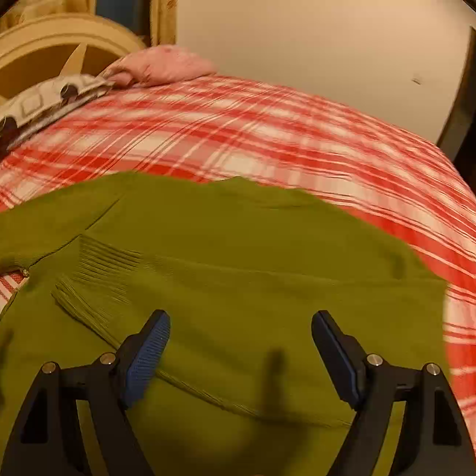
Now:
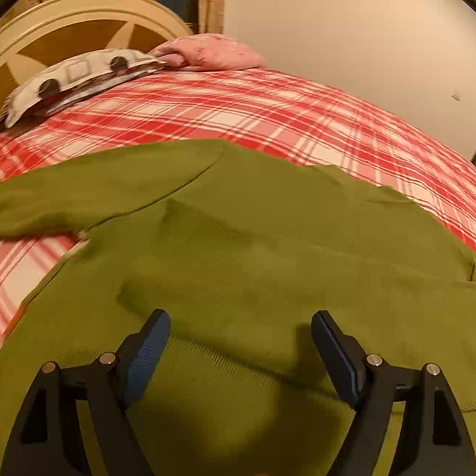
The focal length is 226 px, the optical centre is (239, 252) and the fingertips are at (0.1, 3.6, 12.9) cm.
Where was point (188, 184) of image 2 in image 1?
[97, 219]
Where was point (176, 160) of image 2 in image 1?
[93, 197]
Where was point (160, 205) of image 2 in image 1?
[76, 241]
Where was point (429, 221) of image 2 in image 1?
[342, 218]
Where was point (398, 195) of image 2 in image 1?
[307, 196]
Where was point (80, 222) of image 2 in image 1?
[23, 262]
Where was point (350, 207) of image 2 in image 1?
[252, 217]
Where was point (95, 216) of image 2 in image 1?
[32, 256]
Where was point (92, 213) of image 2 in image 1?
[29, 254]
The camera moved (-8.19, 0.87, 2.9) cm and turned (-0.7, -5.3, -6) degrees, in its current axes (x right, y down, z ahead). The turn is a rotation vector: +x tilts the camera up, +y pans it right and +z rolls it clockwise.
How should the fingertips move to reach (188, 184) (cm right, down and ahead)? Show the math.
In image 1: (97, 219)
Lens distortion: too large to triangulate
Depth by eye ≈ 18.8 cm
Right of the camera ≈ -4.5 cm
Down from the camera ≈ -6.0 cm
Offset = (right, down, depth) − fingertips = (-4.5, -6.0, 18.8) − (0.1, 3.6, 12.9) = (-4.6, -9.6, 5.9) cm
Would the fingertips close on that exact spot? no
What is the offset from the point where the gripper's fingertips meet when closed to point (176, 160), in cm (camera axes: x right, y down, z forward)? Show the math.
In image 1: (93, 197)
Lens distortion: too large to triangulate
Depth by eye ≈ 21.0 cm
Right of the camera ≈ -6.4 cm
Down from the camera ≈ -9.4 cm
Offset = (right, down, depth) − fingertips = (-6.4, -9.4, 21.0) − (0.1, 3.6, 12.9) = (-6.5, -13.0, 8.1) cm
Would the fingertips close on that exact spot? no
